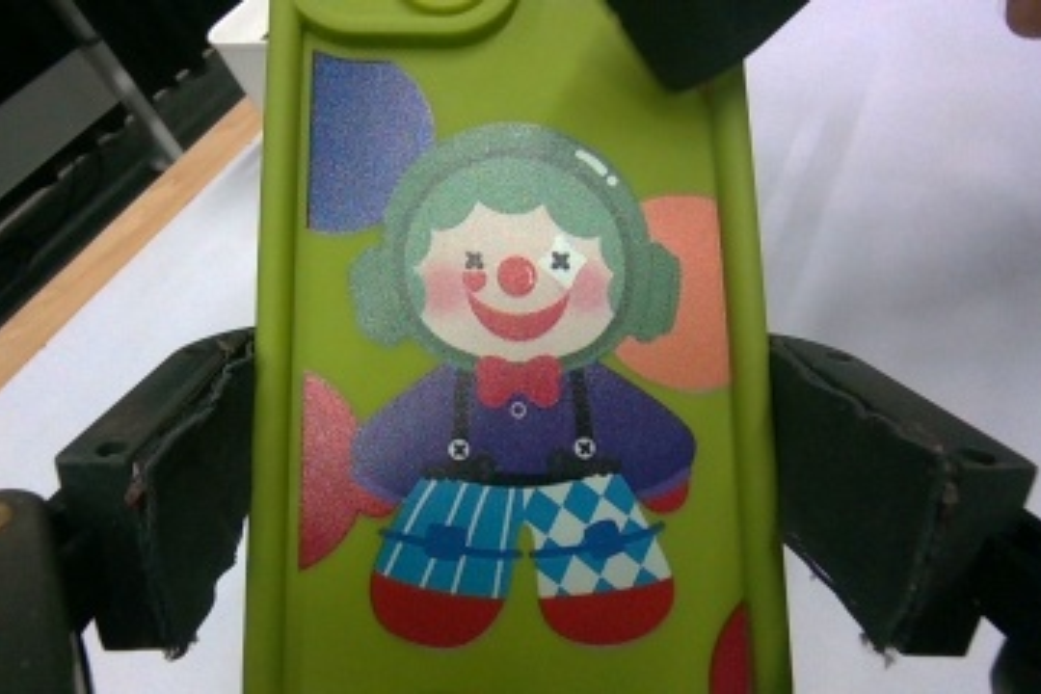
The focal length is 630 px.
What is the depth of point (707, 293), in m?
0.080
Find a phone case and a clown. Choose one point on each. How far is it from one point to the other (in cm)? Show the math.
Phone case: at (513, 542), depth: about 7.5 cm
Clown: at (519, 273), depth: about 8.0 cm
Difference across the image: about 3.3 cm
Depth difference = 8.0 - 7.5 = 0.5 cm
Total distance = sqrt(difference across the image^2 + depth difference^2) = sqrt(3.3^2 + 0.5^2) = 3.3 cm
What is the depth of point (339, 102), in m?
0.084
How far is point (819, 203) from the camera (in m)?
0.276
